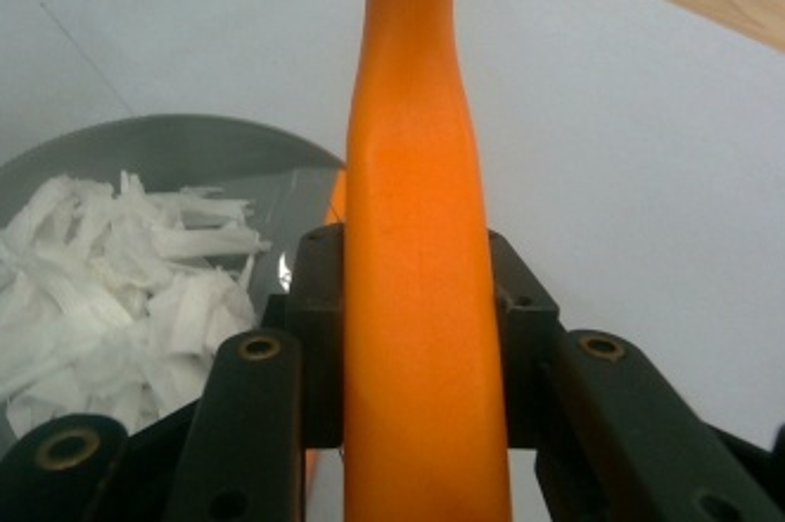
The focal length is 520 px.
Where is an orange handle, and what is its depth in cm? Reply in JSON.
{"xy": [425, 433], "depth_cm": 7.0}
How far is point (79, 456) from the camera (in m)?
0.058
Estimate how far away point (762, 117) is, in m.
0.260
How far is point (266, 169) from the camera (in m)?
0.235
